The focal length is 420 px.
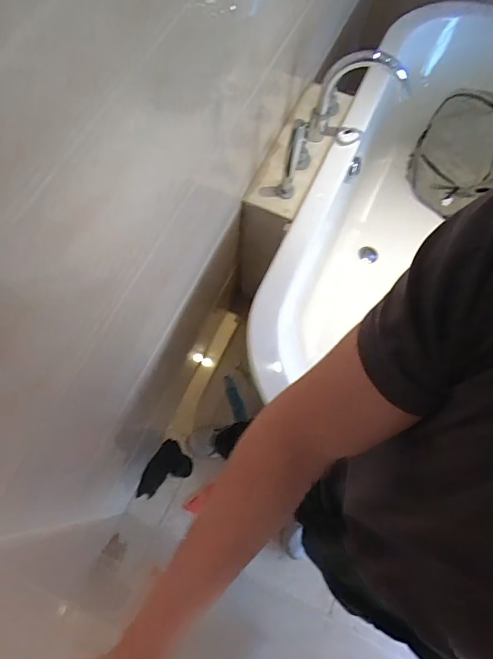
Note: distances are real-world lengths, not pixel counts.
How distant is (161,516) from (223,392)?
16.98 inches

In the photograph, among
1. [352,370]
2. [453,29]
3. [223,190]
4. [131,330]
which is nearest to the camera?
[352,370]

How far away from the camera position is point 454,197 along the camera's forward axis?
144.8cm

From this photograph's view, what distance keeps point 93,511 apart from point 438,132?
158.8cm

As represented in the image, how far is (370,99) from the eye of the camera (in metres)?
1.266

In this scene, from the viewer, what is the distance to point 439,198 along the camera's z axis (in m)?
1.453

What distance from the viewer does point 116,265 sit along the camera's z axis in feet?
2.607

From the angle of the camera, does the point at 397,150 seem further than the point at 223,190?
Yes

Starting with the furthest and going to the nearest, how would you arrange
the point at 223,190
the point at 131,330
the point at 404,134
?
the point at 404,134, the point at 223,190, the point at 131,330

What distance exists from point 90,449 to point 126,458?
0.116 m

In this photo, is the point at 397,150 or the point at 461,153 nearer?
the point at 461,153

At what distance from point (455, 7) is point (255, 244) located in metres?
0.886

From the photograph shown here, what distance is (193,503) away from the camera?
131.4 cm

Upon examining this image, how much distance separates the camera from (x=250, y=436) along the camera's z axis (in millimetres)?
378

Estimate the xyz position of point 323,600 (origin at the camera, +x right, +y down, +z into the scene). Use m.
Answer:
(0.227, 0.796, 1.227)

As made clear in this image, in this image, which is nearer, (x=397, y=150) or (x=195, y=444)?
(x=195, y=444)

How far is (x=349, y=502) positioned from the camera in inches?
17.61

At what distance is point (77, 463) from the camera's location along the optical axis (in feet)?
4.106

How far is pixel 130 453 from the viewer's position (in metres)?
1.329

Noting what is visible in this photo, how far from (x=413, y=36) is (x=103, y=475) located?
1630mm

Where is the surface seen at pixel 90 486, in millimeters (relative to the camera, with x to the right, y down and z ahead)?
(-467, 470, 1264)

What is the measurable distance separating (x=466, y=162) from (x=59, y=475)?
1.606 m

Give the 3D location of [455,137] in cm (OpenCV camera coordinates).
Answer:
(66.5, -61.1, 132.7)
